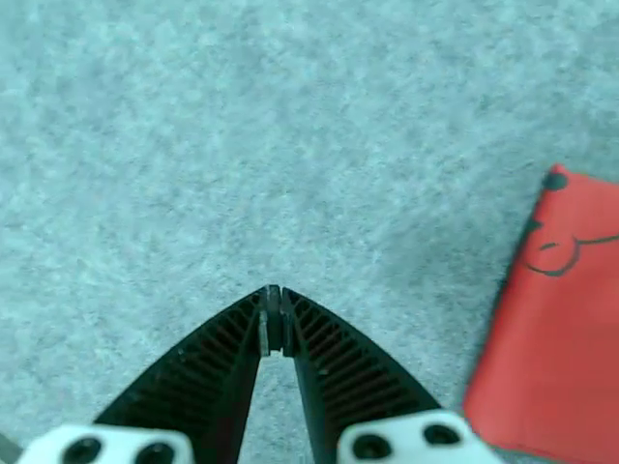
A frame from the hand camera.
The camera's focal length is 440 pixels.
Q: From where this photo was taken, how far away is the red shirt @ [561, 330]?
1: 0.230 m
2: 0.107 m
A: 1
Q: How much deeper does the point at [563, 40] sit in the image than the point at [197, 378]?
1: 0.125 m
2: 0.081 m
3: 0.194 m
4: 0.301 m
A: 1
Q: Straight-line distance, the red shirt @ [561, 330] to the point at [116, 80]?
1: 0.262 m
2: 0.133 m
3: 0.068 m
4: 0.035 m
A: 1
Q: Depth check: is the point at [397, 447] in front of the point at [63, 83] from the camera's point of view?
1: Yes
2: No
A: 1
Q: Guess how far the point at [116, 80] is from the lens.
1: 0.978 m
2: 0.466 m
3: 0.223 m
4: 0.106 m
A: 3
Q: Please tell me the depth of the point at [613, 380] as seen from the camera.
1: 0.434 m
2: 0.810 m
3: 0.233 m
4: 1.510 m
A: 3
